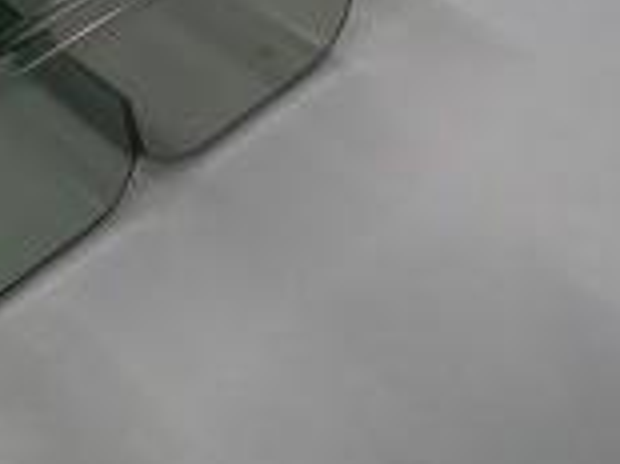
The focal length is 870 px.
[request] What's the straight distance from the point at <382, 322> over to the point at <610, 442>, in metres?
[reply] 0.040m
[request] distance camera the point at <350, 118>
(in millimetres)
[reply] 186mm
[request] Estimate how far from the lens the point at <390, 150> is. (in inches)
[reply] 7.1in
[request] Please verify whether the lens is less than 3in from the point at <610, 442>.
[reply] No
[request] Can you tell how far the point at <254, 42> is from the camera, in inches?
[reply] 7.2in
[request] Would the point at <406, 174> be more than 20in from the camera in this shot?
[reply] No
